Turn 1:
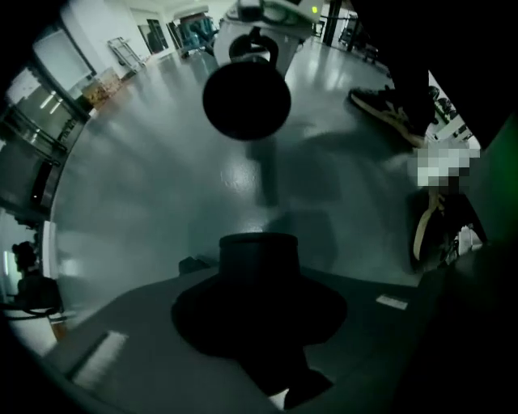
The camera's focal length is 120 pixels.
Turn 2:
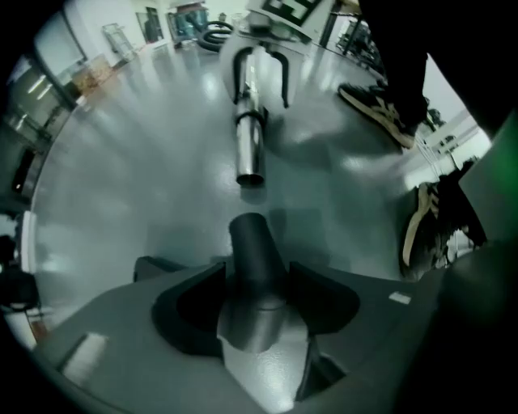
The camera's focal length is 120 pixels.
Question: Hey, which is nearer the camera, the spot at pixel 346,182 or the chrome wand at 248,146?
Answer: the chrome wand at 248,146

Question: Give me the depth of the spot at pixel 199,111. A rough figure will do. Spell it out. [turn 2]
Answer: seven inches

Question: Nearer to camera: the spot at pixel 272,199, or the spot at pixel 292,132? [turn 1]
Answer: the spot at pixel 272,199

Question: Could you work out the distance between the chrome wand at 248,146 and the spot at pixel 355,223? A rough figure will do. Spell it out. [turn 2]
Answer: seven inches

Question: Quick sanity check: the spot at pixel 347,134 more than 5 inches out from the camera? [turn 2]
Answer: yes

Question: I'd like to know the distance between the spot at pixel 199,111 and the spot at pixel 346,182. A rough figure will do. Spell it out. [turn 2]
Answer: eleven inches

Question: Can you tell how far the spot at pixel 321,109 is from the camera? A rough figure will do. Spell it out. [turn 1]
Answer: nine inches

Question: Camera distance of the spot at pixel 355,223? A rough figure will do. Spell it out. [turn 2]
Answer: six inches

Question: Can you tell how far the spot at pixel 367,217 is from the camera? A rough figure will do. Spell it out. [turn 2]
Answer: six inches

